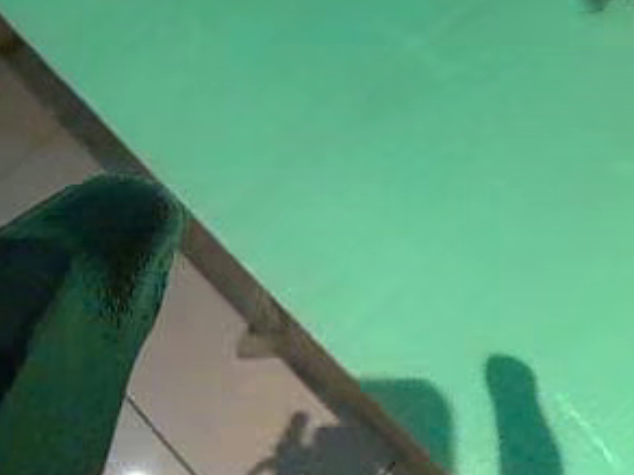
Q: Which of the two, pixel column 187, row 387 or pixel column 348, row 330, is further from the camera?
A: pixel column 187, row 387
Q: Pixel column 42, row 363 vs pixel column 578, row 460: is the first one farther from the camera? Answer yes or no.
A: no
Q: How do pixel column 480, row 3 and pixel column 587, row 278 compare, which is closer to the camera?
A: pixel column 587, row 278
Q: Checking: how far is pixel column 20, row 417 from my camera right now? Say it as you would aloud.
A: seven centimetres
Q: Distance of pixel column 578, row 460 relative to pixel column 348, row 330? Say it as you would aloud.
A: eight centimetres
